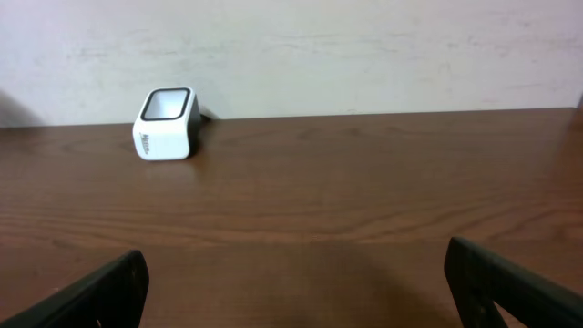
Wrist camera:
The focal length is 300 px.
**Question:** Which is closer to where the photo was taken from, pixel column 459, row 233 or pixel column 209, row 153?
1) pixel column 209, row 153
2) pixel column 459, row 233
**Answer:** 2

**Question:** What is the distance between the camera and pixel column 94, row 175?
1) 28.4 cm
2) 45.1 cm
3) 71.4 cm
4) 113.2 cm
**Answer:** 2

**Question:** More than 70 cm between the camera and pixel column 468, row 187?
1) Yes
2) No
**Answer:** 2

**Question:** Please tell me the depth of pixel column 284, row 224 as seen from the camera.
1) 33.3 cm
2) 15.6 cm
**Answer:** 1

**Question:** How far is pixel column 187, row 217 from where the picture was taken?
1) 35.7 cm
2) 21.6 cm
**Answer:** 1

